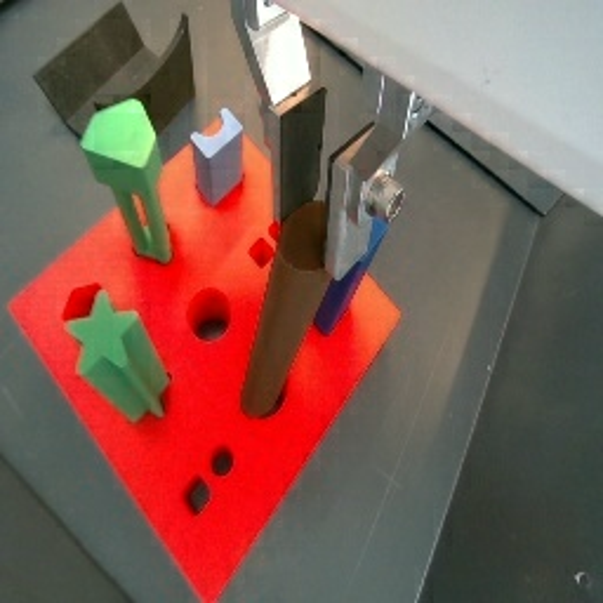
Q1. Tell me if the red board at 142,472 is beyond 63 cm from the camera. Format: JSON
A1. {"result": false}

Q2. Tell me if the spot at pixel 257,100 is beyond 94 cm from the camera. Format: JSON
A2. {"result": false}

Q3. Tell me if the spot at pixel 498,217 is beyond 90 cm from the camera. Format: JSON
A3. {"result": false}

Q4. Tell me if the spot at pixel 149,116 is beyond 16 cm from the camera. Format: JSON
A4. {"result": true}

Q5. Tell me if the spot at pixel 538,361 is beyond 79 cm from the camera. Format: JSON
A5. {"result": false}

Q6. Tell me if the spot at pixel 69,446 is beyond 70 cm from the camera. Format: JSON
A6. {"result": false}

